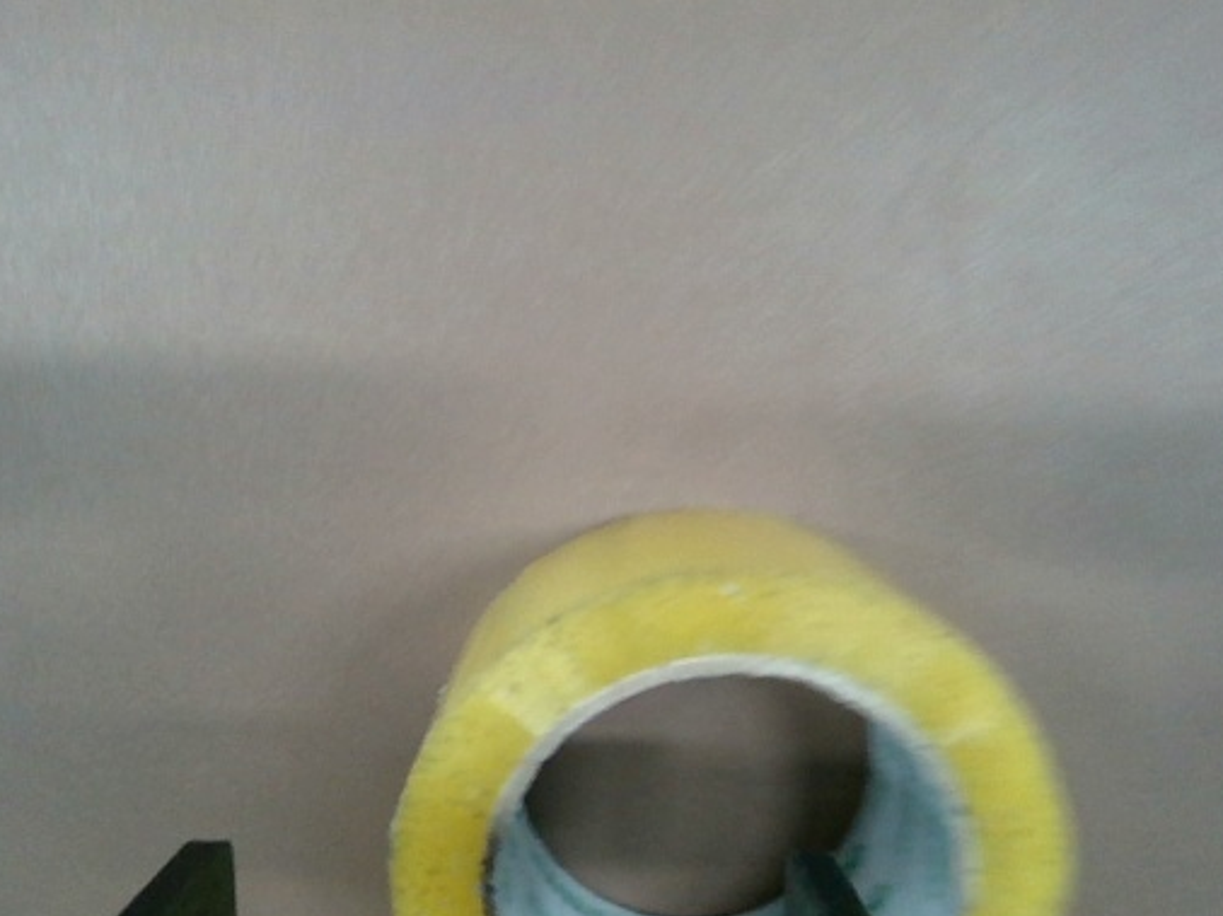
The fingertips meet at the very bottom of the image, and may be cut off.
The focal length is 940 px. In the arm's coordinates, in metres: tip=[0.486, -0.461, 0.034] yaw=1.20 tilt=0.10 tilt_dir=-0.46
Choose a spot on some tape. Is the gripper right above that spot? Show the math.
Tape: pixel (757, 590)
Going straight down, the gripper lands at: (512, 901)
Gap right in the picture ~ 0.038 m
Gap up in the picture ~ 0.059 m
Picture right, in the arm's axes = (cos(yaw), sin(yaw)) = (cos(1.20), sin(1.20)) = (0.362, 0.932)
Picture up, in the arm's axes = (-sin(yaw), cos(yaw)) = (-0.932, 0.362)
Move = gap right * picture right + gap up * picture up = 0.038 * (0.362, 0.932) + 0.059 * (-0.932, 0.362) = (-0.041, 0.057) m
Target = tip + move = (0.486, -0.461) + (-0.041, 0.057) = (0.445, -0.404) m
Distance to move = sqrt((-0.041)**2 + 0.057**2) = 0.070 m
Lined up (within 0.02 m)? 0.070 >= 0.02, so no
